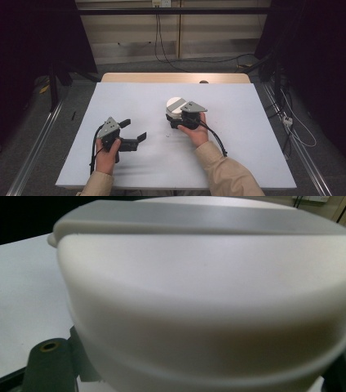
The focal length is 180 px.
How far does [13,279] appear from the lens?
0.758 feet

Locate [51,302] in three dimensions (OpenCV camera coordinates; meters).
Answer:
(-0.136, 0.010, 0.199)

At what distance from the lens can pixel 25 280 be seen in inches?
9.06

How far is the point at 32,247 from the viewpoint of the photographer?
0.311 meters

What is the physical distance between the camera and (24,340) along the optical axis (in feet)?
0.521

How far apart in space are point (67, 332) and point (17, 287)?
0.366 feet

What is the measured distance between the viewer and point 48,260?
0.276 meters

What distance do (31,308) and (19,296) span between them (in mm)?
32

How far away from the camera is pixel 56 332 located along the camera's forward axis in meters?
0.168

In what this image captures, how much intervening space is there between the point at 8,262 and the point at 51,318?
0.167 m

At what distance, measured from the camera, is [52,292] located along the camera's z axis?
0.212 m

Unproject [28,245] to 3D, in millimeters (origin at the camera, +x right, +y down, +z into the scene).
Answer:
(-261, -88, 320)

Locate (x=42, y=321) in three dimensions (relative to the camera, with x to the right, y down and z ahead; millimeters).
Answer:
(-131, 28, 177)

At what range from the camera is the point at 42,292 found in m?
0.211

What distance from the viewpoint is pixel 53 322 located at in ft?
0.579
